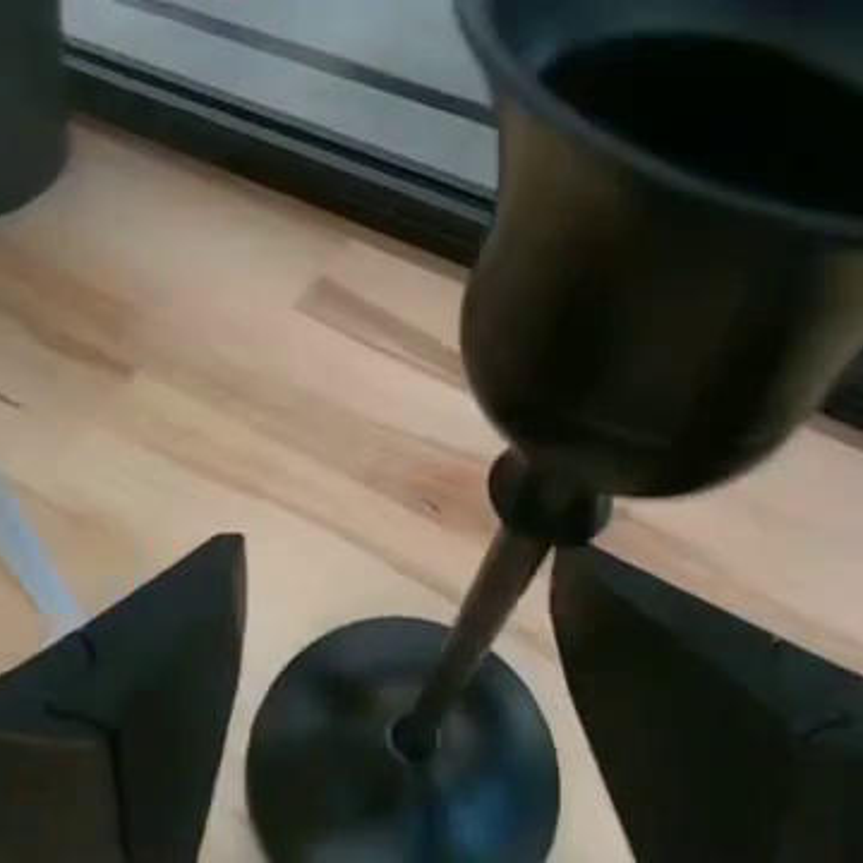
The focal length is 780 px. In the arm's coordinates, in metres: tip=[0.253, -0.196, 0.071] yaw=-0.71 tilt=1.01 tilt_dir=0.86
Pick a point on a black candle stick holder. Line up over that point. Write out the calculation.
Black candle stick holder: pixel (507, 576)
Where the gripper would land: (407, 568)
Offset right in the image ≈ 0.008 m
Offset up in the image ≈ -0.013 m
Image right, in the arm's axes = (cos(yaw), sin(yaw)) = (cos(-0.71), sin(-0.71)) = (0.758, -0.652)
Image up, in the arm's axes = (-sin(yaw), cos(yaw)) = (0.652, 0.758)
Move = offset right × image right + offset up × image up = 0.008 × (0.758, -0.652) + (-0.013) × (0.652, 0.758) = (-0.002, -0.015) m
Target = tip + move = (0.253, -0.196) + (-0.002, -0.015) = (0.251, -0.211) m
Length of the move = √((-0.002)² + (-0.015)²) = 0.015 m
Lined up before moving (within 0.02 m)? 0.015 < 0.02, so yes
